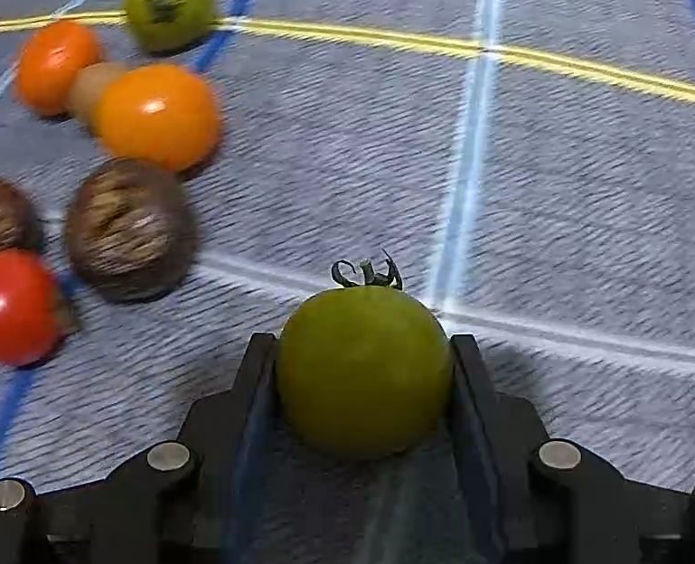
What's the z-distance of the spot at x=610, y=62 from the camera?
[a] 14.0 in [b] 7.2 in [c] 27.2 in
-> [b] 7.2 in
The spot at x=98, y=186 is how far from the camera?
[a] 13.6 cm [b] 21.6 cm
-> [a] 13.6 cm
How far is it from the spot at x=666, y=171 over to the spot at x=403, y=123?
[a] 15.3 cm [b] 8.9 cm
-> [b] 8.9 cm
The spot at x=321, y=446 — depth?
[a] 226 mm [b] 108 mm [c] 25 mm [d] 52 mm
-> [b] 108 mm
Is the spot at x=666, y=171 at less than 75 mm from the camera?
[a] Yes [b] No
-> [b] No
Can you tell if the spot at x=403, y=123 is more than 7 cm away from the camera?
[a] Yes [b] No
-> [a] Yes
